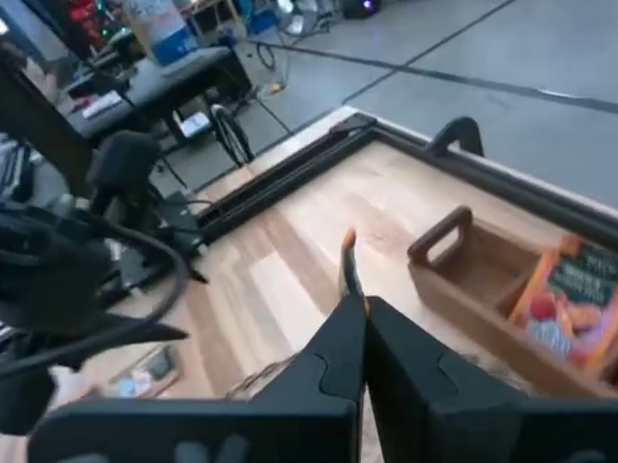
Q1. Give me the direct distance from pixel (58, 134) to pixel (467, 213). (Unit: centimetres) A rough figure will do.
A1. About 43cm.

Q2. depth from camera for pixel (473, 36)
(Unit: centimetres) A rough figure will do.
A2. It's 309cm away.

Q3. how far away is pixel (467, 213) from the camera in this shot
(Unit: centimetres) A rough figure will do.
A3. Somewhere near 37cm.

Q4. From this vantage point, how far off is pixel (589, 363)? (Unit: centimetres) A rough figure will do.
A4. It's roughly 25cm from the lens.

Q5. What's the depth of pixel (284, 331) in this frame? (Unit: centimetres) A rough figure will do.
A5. Somewhere near 43cm.

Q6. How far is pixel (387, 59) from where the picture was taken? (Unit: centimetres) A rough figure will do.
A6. Depth: 339cm.

